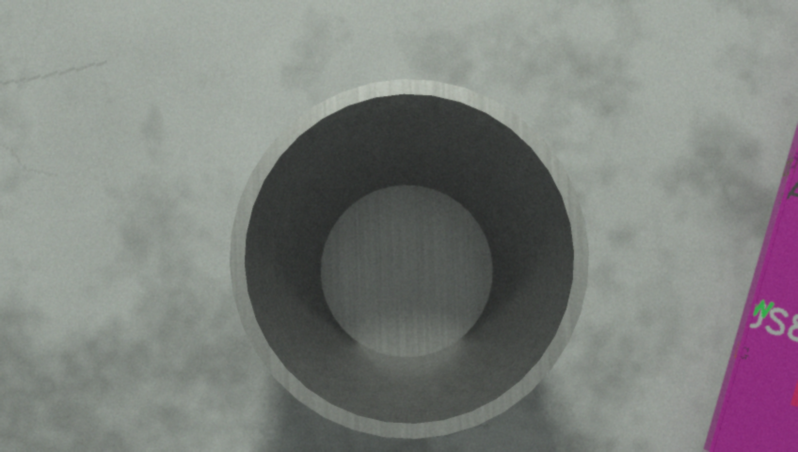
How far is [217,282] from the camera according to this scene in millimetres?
451

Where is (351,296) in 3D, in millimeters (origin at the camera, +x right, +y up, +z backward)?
(-12, -18, -447)

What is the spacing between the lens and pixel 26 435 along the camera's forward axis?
0.449 m

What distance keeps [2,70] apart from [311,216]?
0.331 feet

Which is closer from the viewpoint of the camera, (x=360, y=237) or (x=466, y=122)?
(x=466, y=122)

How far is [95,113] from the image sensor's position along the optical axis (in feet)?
1.486

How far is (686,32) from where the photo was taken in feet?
1.491

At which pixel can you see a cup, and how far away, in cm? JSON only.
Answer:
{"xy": [408, 258], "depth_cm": 44.7}

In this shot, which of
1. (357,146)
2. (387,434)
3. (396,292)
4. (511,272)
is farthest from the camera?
(396,292)

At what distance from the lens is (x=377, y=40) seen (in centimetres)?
45.4

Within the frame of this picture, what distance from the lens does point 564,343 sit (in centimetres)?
34.5

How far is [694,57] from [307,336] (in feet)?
0.446

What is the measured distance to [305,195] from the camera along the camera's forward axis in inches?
15.45

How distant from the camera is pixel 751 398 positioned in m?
0.437

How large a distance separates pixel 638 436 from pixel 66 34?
18.4cm

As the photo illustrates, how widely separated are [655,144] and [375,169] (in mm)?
81

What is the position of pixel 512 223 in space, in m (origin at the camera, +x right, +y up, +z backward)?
(0.027, 0.001, -0.407)

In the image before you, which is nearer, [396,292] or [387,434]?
[387,434]
